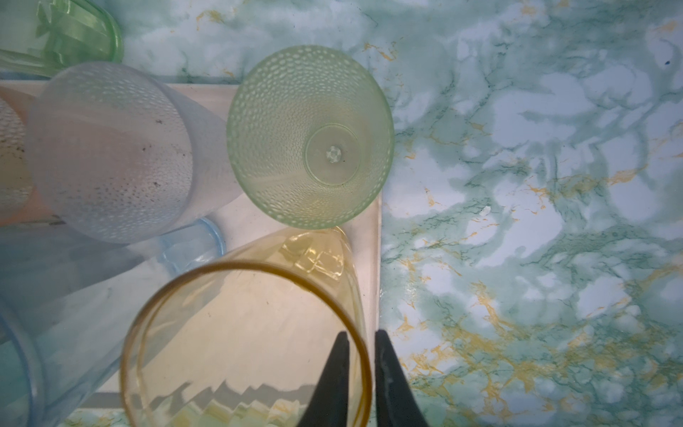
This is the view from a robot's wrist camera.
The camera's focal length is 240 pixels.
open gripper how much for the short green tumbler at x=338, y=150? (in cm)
7.5 cm

